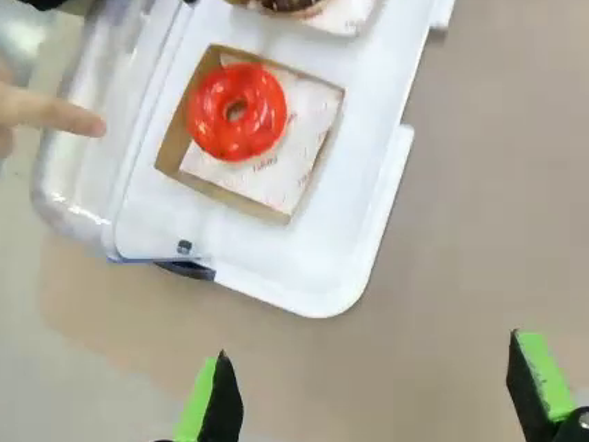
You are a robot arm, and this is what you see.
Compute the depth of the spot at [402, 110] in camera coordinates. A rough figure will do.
Maybe 41cm.
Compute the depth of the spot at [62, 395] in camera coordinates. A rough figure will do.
Maybe 154cm.
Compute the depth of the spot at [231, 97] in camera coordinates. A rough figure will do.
Maybe 43cm.
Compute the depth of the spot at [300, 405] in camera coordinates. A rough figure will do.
Maybe 44cm.
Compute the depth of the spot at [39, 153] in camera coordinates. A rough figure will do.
Maybe 33cm.
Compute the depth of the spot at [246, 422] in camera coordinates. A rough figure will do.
Maybe 45cm.
